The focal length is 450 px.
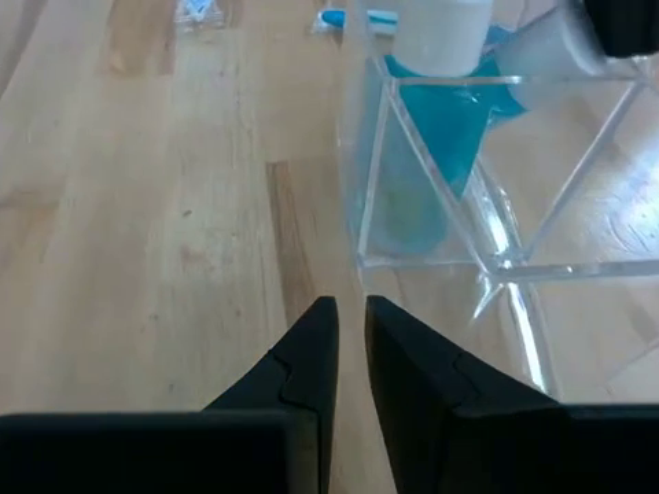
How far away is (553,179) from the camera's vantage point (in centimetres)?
19.7

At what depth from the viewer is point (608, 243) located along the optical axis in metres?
0.178

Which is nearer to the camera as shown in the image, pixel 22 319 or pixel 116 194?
pixel 22 319

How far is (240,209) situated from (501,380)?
0.140m

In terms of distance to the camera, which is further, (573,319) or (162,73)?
(162,73)

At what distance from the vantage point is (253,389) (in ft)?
0.206

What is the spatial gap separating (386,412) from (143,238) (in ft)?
0.411

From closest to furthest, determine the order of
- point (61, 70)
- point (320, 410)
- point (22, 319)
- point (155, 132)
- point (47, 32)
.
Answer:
point (320, 410) < point (22, 319) < point (155, 132) < point (61, 70) < point (47, 32)

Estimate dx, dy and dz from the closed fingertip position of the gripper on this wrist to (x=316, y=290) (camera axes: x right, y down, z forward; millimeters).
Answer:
(-12, -2, 54)

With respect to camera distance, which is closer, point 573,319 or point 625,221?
point 573,319

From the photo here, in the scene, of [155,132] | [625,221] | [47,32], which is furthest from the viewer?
[47,32]

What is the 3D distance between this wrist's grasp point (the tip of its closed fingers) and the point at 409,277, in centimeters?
6.4

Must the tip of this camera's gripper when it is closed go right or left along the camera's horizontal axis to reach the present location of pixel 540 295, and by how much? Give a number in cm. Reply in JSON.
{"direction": "right", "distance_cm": 7.0}

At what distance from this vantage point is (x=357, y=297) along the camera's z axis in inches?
6.39

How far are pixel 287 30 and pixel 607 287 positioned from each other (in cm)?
22.8

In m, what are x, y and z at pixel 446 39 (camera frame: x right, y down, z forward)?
(0.031, -0.055, 0.117)

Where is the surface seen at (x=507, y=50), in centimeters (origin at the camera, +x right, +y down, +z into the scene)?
(5.1, -5.6, 12.8)

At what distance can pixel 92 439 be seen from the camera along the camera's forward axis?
0.035 m

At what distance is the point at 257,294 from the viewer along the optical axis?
0.528ft

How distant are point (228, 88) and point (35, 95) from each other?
10.1 cm

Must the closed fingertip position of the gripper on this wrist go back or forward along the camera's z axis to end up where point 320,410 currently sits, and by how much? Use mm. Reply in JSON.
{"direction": "back", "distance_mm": 47}

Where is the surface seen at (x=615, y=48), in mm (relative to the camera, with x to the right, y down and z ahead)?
(72, -50, 114)

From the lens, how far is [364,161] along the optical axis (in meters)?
0.181

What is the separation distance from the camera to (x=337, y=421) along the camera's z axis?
135 mm

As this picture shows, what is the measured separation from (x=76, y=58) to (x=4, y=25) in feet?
0.224

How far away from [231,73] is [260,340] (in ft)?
0.538

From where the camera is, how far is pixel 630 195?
19.4 cm
